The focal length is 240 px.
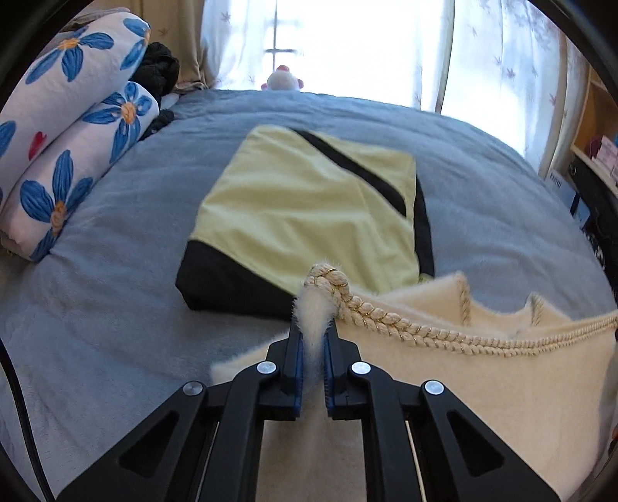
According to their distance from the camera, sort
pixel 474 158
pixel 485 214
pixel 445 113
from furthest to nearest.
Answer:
pixel 445 113
pixel 474 158
pixel 485 214

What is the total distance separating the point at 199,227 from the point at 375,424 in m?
0.238

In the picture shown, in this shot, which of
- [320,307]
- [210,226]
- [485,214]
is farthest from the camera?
[485,214]

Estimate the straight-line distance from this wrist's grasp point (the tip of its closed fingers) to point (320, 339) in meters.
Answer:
0.030

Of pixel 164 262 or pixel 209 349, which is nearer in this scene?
pixel 209 349

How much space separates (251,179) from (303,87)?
37.12 inches

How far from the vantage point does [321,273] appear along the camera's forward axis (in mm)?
112

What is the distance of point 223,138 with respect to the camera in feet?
1.468

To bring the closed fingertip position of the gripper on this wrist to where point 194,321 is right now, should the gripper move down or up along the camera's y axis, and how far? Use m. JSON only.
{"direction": "down", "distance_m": 0.024}

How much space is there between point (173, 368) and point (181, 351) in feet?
0.062

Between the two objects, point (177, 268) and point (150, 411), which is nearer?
point (150, 411)

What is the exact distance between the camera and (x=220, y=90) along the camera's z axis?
2.692 feet

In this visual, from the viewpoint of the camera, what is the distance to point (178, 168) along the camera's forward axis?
0.378 meters

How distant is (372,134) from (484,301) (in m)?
0.436

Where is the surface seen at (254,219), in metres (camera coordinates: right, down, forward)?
(-0.056, -0.045, 0.244)

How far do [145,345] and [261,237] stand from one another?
16.5 centimetres

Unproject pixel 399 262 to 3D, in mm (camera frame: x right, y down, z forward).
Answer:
(92, 1, 229)

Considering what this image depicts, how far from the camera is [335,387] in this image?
0.229 ft

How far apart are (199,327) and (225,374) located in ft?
0.252

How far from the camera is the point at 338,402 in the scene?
0.064 metres

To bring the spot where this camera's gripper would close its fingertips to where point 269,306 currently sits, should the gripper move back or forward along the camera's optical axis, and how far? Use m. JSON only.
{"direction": "forward", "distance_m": 0.081}

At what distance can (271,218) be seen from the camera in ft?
0.814

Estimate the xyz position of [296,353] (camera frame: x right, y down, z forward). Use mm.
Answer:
(-4, 34, 84)

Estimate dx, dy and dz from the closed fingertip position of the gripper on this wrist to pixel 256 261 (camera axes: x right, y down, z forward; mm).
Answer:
(-48, -36, 90)

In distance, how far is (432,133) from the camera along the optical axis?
0.585 meters

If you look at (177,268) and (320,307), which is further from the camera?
(177,268)

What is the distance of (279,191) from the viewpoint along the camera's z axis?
0.265 m
